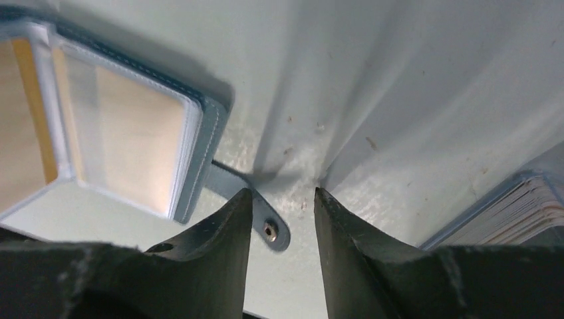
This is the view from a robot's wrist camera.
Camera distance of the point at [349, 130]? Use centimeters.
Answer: 12.0
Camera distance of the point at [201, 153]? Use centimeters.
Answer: 13.9
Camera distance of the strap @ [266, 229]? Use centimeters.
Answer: 17.5
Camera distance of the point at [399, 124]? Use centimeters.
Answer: 11.4
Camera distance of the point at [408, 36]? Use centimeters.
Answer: 9.2
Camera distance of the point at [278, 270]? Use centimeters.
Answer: 21.5
